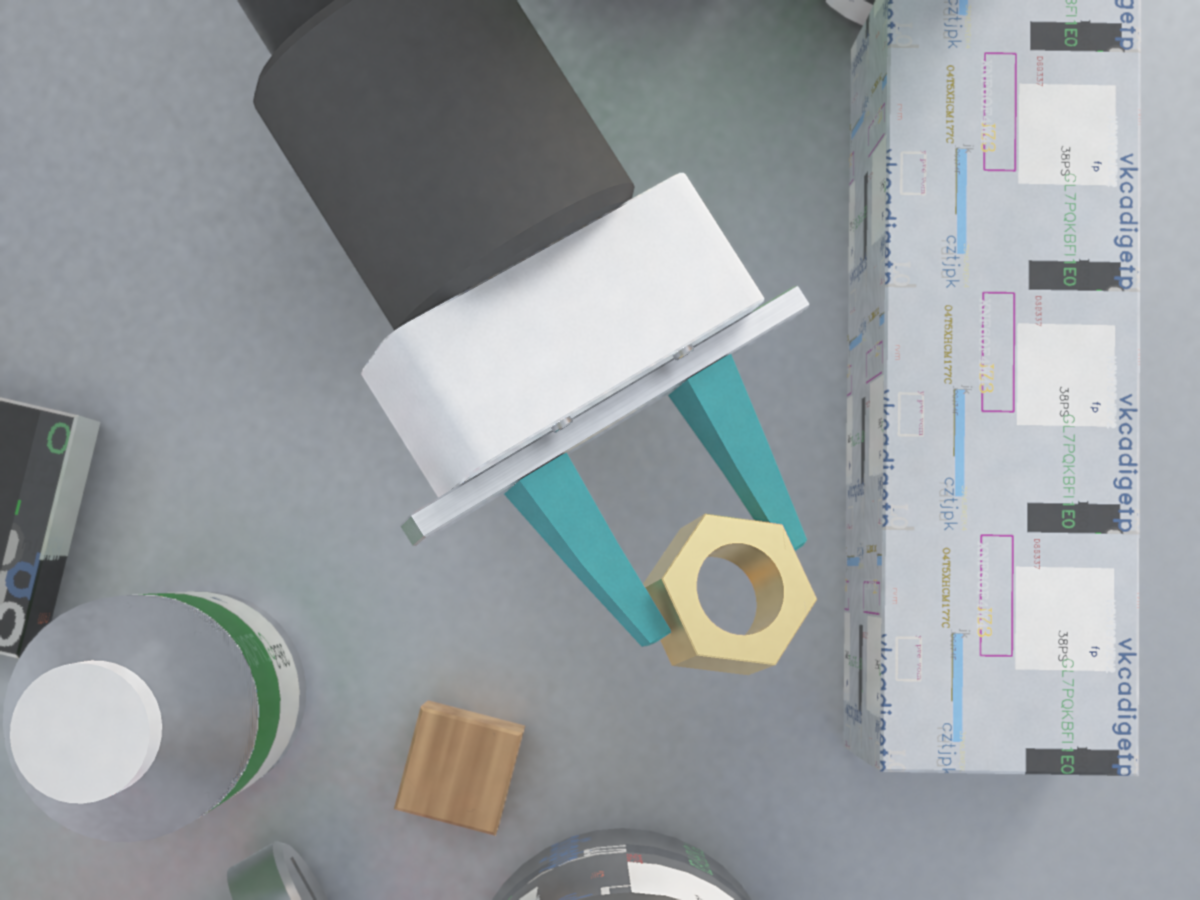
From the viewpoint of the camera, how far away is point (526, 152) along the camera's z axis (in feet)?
1.455

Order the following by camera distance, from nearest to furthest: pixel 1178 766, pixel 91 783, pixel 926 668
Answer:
pixel 91 783 < pixel 926 668 < pixel 1178 766

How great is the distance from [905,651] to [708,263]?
4.63 inches

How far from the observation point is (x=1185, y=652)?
23.37 inches

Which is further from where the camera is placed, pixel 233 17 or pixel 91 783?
pixel 233 17

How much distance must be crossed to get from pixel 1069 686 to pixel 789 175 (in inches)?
6.83

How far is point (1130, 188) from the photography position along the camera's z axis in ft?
1.721

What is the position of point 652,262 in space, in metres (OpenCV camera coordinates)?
(0.012, -0.042, 0.462)

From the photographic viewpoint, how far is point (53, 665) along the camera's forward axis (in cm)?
47.1

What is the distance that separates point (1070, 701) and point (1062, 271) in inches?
4.26

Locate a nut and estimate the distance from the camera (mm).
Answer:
(767, 577), 470 mm

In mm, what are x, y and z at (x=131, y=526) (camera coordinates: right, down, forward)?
(-134, 22, 594)

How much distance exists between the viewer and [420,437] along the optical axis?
1.493ft

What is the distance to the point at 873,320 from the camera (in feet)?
1.783

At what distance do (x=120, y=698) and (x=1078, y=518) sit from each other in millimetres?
238

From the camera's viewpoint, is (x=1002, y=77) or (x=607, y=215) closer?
(x=607, y=215)

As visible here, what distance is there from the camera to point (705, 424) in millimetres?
474

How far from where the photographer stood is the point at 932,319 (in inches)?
20.57
